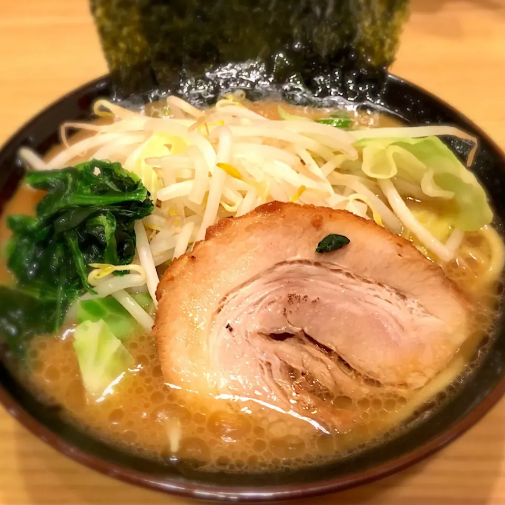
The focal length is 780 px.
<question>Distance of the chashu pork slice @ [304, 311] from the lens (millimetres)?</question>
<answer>Looks like 254 millimetres.</answer>
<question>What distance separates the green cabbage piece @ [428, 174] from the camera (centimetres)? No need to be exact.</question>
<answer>Roughly 29 centimetres from the viewpoint.</answer>
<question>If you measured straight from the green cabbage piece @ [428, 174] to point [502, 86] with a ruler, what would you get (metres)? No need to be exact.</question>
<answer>The distance is about 0.12 metres.</answer>
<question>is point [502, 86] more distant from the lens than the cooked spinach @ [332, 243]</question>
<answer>yes</answer>
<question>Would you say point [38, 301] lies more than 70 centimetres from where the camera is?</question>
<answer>no</answer>
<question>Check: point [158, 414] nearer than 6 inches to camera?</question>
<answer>no</answer>
